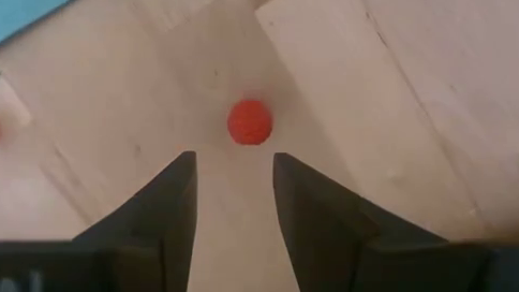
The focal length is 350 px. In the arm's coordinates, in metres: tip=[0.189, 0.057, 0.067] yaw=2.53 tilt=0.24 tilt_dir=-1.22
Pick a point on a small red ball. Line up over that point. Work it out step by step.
Small red ball: pixel (250, 122)
Spot straight below the gripper: (255, 119)
Gap right in the image ≈ -0.002 m
Gap up in the image ≈ -0.002 m
Image right, in the arm's axes = (cos(yaw), sin(yaw)) = (cos(2.53), sin(2.53)) = (-0.819, 0.574)
Image up, in the arm's axes = (-sin(yaw), cos(yaw)) = (-0.574, -0.819)
Move = gap right * image right + gap up * image up = -0.002 * (-0.819, 0.574) + (-0.002) * (-0.574, -0.819) = (0.003, 0.000) m
Goal = tip + move = (0.189, 0.057) + (0.003, 0.000) = (0.192, 0.057) m
Length of the move = sqrt(0.003^2 + 0.000^2) = 0.003 m
Lined up before moving (within 0.02 m)? 0.003 < 0.02, so yes
